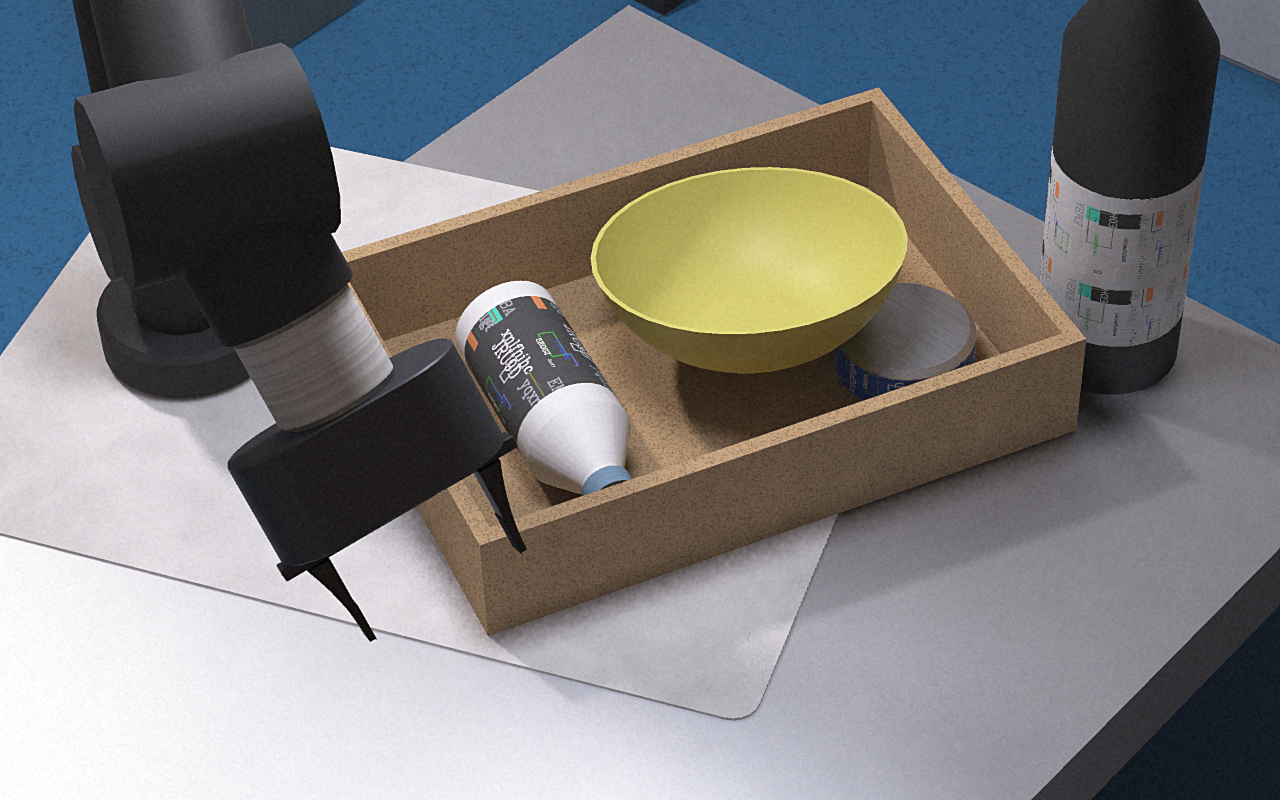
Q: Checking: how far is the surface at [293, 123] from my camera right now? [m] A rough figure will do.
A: 1.2 m.
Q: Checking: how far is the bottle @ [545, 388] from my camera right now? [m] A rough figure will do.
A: 1.7 m.
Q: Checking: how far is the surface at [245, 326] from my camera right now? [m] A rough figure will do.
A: 1.2 m.
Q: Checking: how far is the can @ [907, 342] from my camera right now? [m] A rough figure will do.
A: 1.8 m.
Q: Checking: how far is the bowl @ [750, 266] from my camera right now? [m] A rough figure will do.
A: 1.8 m.
